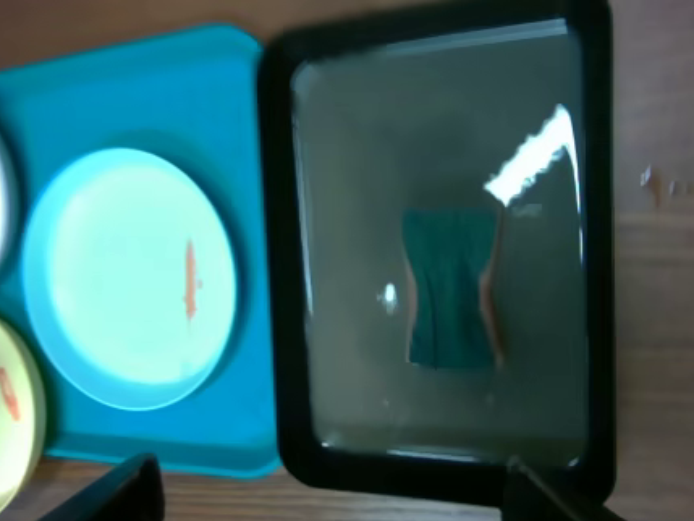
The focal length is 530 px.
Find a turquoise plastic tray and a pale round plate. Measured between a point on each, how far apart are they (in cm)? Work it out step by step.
Turquoise plastic tray: at (152, 96), depth ≈ 37.4 cm
Pale round plate: at (128, 259), depth ≈ 39.0 cm
Gap across the image ≈ 11.8 cm
Depth gap = 39.0 − 37.4 = 1.6 cm
Distance = √(gap across the image² + depth gap²) = √(11.8² + 1.6²) = 11.9 cm
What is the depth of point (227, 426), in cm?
38.1
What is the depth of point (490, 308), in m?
0.30
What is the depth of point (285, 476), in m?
0.37
